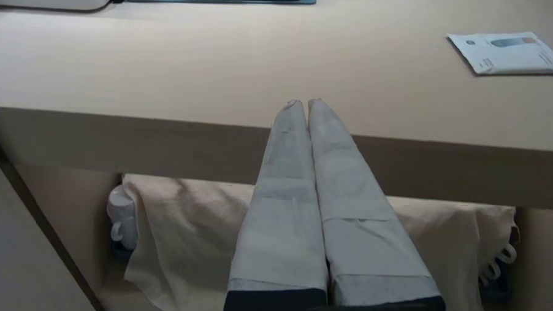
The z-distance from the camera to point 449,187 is 18.1 inches.
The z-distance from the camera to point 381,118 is 17.1 inches.
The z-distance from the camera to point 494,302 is 31.6 inches.
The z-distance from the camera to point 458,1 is 25.8 inches.
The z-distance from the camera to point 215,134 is 16.9 inches.
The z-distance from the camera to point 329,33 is 22.3 inches.
